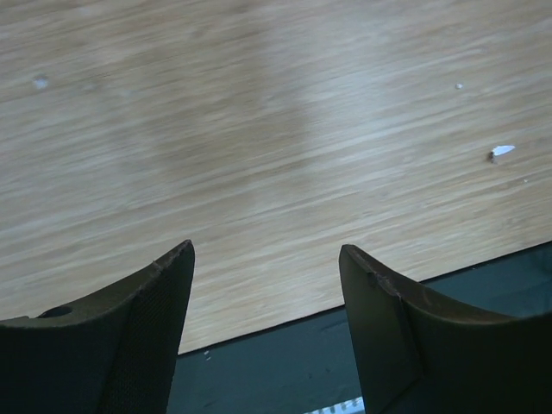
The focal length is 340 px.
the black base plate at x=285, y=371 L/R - right
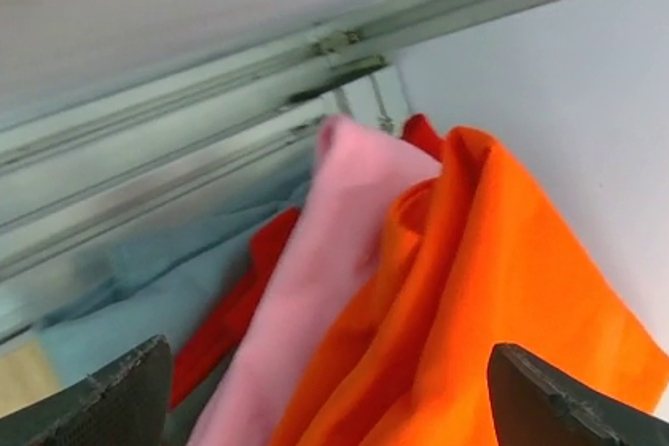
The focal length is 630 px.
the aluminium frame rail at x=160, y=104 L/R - left
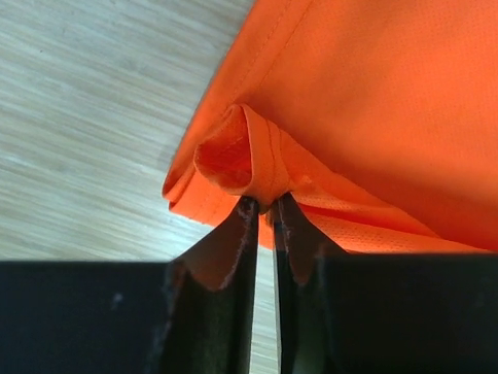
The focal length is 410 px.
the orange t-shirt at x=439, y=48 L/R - right
